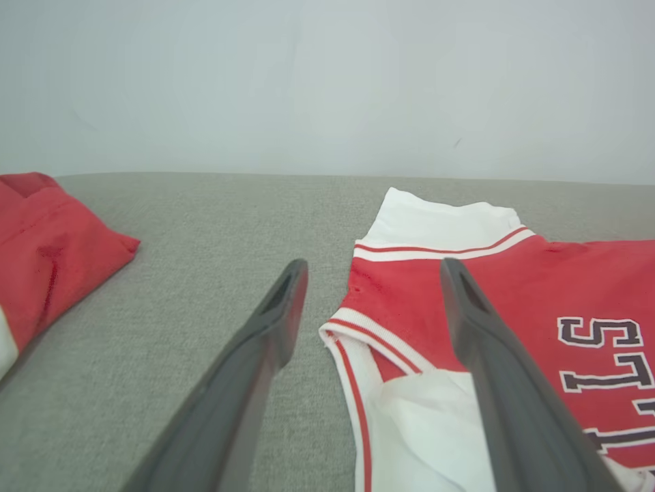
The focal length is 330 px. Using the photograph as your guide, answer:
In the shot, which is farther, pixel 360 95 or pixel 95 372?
pixel 360 95

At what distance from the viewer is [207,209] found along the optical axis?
0.34 metres

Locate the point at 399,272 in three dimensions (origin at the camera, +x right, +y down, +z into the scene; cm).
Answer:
(5.5, 2.0, 24.2)

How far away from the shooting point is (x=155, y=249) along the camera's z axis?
285 mm

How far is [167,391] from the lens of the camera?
0.603 feet

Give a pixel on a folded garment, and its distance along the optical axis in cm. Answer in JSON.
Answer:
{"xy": [14, 246], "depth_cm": 23.0}

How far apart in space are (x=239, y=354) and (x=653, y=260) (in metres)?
0.37

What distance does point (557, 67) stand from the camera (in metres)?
0.49

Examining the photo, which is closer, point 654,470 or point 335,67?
point 654,470

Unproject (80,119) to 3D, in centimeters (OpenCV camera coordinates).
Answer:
(-36.8, -18.9, 53.6)

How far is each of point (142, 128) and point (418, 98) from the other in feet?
1.42

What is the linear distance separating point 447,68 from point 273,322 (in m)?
0.55

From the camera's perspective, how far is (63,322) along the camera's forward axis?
0.734 feet

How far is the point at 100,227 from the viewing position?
255 mm

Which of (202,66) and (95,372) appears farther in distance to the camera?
(202,66)

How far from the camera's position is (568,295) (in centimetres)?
22.6

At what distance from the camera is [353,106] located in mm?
528

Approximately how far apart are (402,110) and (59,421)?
53.9 cm
